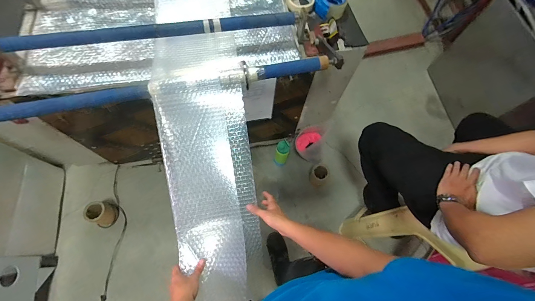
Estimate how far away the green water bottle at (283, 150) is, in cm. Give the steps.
Opposite edges: (285, 139), (280, 165)
Real size ≈ 15.0 cm
Apparent size = sqrt((285 - 280)^2 + (165 - 139)^2) = 26 px
Focal length ≈ 240 px
Distance = focal length * real size / apparent size = 240 * 15.0 / 26 = 138.5 cm
